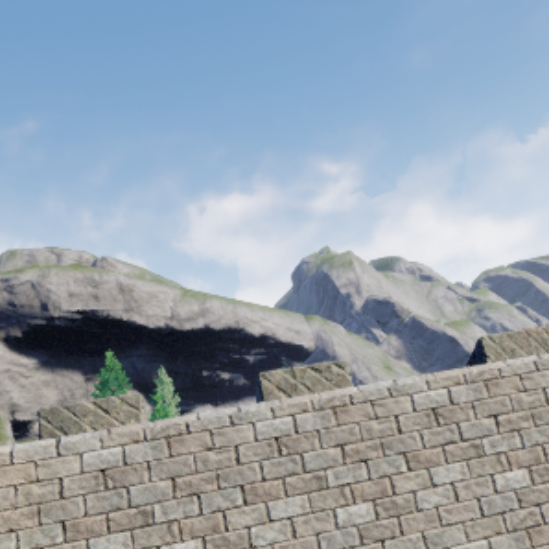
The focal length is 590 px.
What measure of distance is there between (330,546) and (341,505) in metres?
0.26

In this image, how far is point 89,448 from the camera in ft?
12.2

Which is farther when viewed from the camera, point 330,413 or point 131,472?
point 330,413

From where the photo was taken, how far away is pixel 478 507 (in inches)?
152

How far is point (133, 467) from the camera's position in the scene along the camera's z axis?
12.2 feet

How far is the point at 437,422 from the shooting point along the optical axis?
159 inches

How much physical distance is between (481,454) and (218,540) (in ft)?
6.18

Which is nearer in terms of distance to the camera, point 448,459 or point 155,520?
point 155,520

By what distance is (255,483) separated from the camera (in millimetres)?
3756

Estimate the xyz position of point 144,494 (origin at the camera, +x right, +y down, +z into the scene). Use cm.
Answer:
(-81, 140, 366)

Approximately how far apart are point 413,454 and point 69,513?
225 cm

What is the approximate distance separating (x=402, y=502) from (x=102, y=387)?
7420 cm

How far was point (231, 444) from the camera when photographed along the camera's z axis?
3.83 metres

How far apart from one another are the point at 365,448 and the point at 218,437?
997 millimetres

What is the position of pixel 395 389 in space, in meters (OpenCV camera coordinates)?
(0.86, 0.84, 4.10)

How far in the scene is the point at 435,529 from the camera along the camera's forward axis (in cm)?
378

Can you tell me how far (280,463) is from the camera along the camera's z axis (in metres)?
3.82

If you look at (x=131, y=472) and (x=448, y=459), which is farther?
(x=448, y=459)

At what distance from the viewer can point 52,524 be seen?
354 centimetres

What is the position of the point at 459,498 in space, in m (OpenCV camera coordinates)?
(1.26, 1.54, 3.87)

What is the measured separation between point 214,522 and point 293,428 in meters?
0.78
